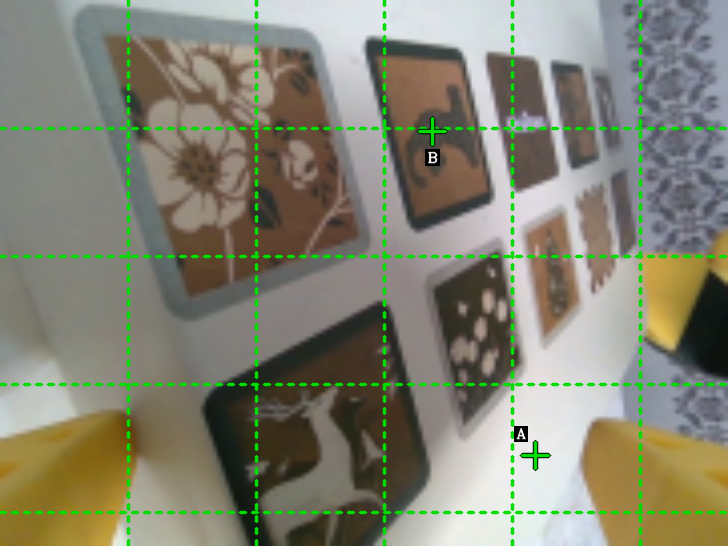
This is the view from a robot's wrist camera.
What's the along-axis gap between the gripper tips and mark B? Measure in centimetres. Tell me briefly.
Close to 6.1cm.
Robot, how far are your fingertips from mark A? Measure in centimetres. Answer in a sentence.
Mark A is 8.6cm away.
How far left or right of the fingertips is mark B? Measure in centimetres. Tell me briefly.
Close to 2.0cm to the right.
